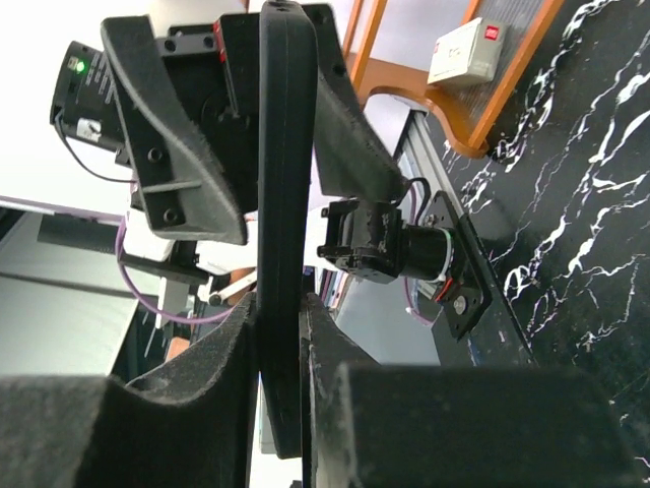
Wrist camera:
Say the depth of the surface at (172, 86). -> 20.5 centimetres
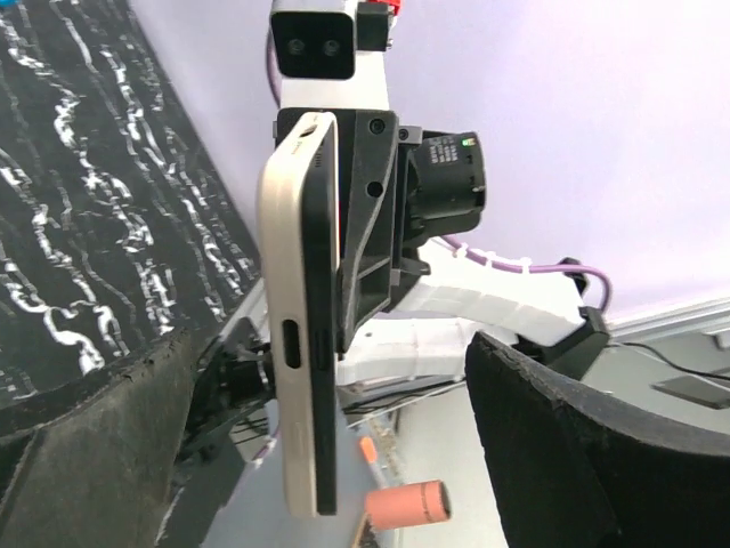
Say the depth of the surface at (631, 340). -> 77.2 centimetres
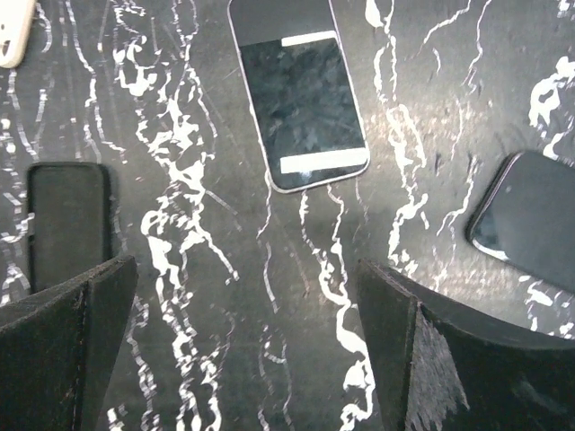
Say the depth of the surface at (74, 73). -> 31.0 centimetres
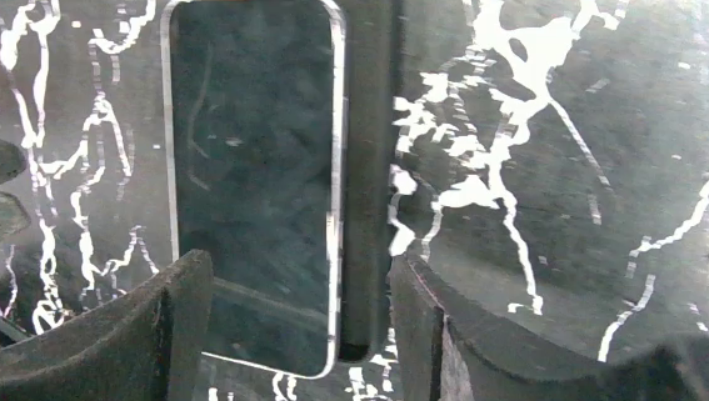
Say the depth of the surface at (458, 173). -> 18.8 centimetres
